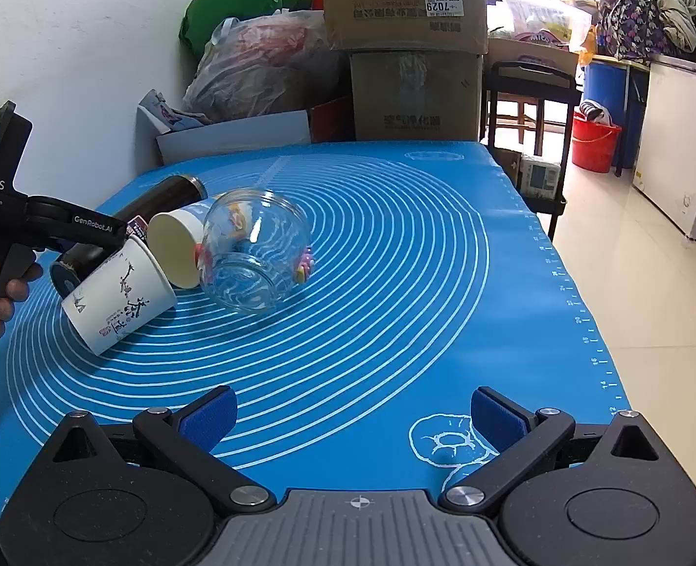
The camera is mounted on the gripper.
Q1. What's the distance between the spot at (98, 222) and the spot at (590, 70)?
a. 491.5 inches
b. 230.5 inches
c. 108.1 inches
d. 1048.2 inches
A1. c

Q2. What's the camera depth reading for the spot at (523, 262)?
a. 16.2 inches
b. 11.3 inches
A2. b

Q3. Camera distance of the spot at (590, 70)?
a. 68.7 inches
b. 34.9 inches
c. 17.7 inches
A3. a

Q4. What distance is the spot at (409, 34) from the camera at?
a. 11.0 inches
b. 32.4 inches
c. 18.9 inches
d. 6.4 inches
A4. c

